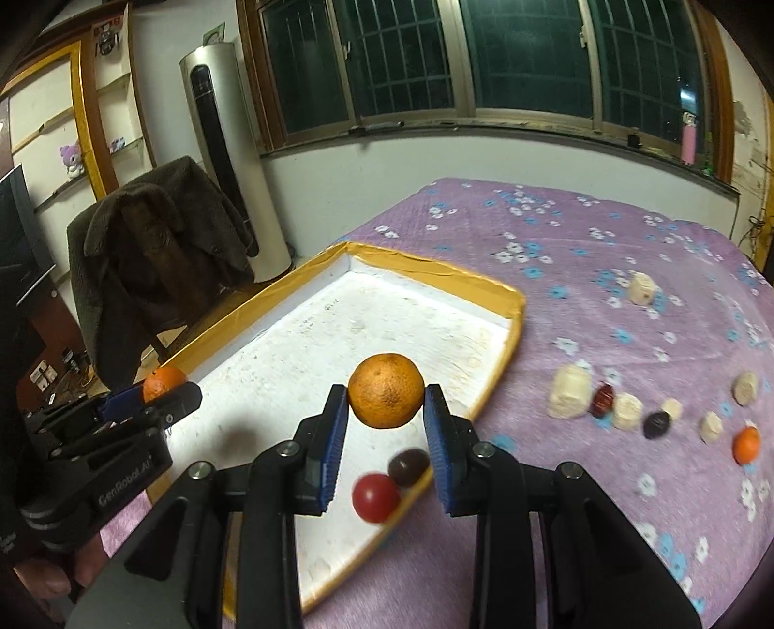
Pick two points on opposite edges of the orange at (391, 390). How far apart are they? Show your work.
Real size ≈ 2.8 cm
Edges: (348, 390), (423, 390)
Size in the image = 423 − 348 = 75 px
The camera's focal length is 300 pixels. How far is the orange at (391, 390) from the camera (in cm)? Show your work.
Depth = focal length × real size / size in the image = 300 × 2.8 / 75 = 11.2 cm
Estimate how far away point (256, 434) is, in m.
0.203
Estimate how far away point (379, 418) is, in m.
0.104
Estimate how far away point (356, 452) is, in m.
0.188
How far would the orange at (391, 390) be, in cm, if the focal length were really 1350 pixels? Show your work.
Depth = focal length × real size / size in the image = 1350 × 2.8 / 75 = 50.4 cm
